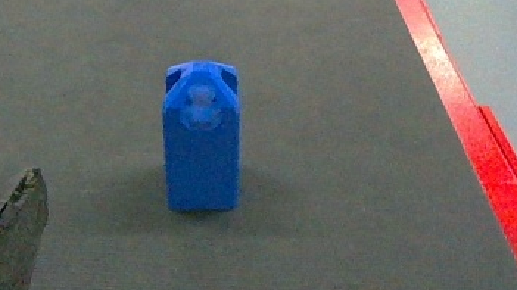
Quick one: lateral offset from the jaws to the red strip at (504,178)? Right: 181 mm
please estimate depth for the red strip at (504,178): 414 mm
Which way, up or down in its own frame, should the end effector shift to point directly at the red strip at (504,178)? Down
